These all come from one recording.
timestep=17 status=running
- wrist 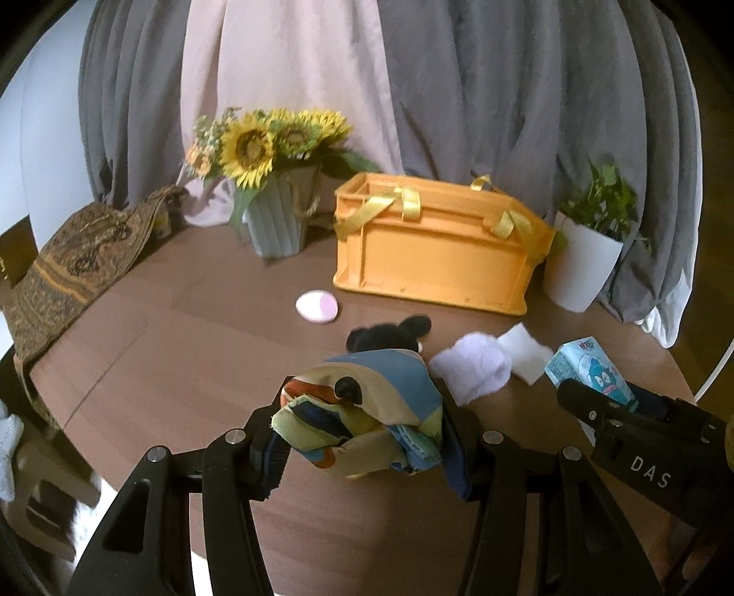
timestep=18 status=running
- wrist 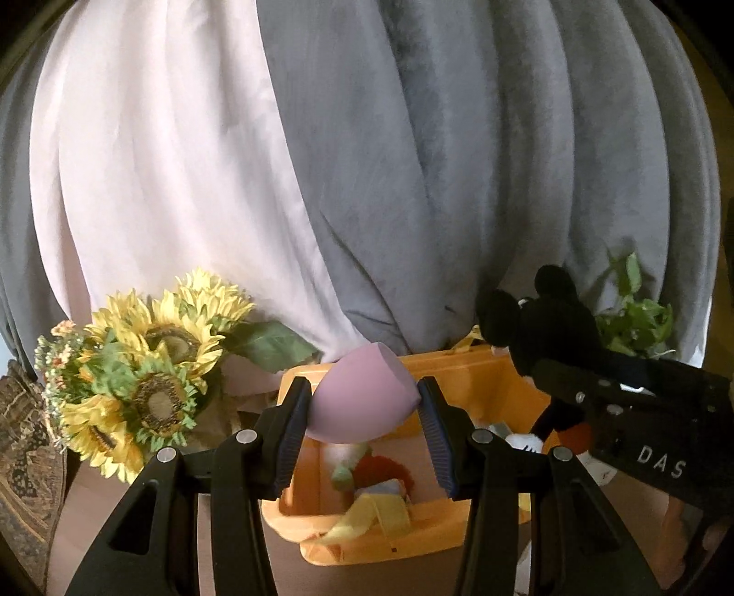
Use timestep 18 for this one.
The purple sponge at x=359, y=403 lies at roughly 10.2 cm from the camera.
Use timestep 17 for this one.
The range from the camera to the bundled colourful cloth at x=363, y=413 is 8.2 cm.
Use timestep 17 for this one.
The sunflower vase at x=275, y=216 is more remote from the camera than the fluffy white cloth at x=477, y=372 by 18.4 cm.
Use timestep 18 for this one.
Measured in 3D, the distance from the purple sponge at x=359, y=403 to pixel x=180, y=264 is 31.9 cm.
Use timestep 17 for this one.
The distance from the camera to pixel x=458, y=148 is 43.8 cm.
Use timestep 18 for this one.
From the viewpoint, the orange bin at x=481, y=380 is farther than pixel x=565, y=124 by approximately 13.9 cm.
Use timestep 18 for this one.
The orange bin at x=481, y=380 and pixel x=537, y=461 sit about 28.4 cm from each other.
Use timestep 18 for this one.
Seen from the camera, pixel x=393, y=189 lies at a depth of 25.6 cm.
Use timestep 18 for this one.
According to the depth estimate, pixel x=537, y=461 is 6.5 cm from the camera.
